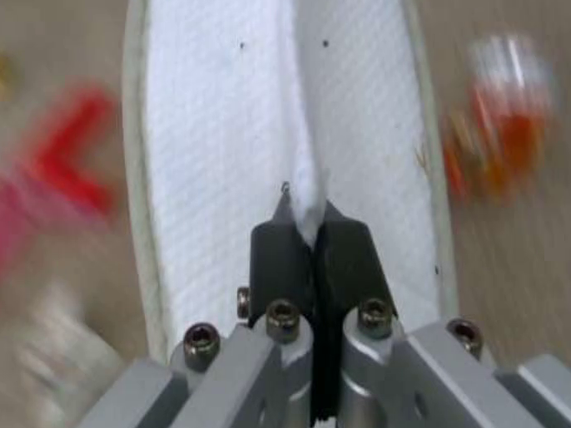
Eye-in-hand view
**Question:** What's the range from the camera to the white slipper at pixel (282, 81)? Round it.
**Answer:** About 15 cm

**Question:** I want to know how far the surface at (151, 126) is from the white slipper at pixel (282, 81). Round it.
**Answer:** About 6 cm

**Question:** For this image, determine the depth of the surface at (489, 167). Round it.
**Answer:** About 26 cm

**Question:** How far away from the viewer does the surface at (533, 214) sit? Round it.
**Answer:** About 26 cm

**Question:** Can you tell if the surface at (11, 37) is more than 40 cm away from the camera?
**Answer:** Yes

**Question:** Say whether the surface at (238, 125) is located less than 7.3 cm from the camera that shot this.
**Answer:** No

